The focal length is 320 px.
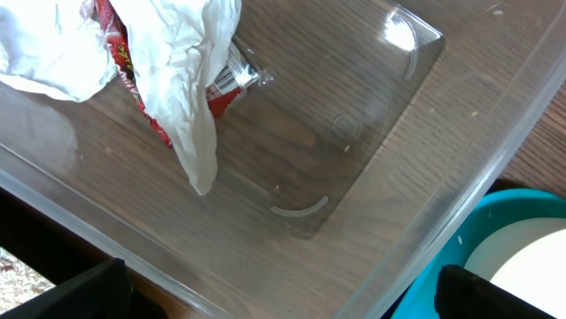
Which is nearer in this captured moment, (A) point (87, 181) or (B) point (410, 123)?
(B) point (410, 123)

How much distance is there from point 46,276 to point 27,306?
0.20m

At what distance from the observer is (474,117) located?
20.1 cm

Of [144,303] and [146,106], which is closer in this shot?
[146,106]

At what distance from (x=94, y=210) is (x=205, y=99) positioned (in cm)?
12.7

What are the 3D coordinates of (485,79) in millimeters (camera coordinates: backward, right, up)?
(-198, 125, 50)

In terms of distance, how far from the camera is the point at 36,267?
21.7cm

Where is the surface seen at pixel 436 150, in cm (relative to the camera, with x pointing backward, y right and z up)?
(-20.6, 9.9, 0.6)

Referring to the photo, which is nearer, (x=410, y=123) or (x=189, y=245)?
(x=410, y=123)

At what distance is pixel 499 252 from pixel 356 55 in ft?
0.46

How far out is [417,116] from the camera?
0.668 feet

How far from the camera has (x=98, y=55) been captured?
19.2 centimetres

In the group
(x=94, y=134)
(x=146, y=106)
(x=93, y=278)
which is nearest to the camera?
(x=93, y=278)

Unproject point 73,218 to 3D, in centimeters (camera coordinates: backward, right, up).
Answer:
(-23.0, -15.0, -4.2)

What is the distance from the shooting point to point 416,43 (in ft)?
0.65

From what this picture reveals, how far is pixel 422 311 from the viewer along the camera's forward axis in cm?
21.1

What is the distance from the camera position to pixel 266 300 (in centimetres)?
23.0

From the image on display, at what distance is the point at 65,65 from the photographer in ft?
0.63

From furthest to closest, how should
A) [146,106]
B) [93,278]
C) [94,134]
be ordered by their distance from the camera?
[94,134] → [146,106] → [93,278]

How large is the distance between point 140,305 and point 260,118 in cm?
16.4

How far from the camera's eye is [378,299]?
222 mm

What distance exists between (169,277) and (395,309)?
16.0 cm

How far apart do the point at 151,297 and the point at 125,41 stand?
7.02 inches
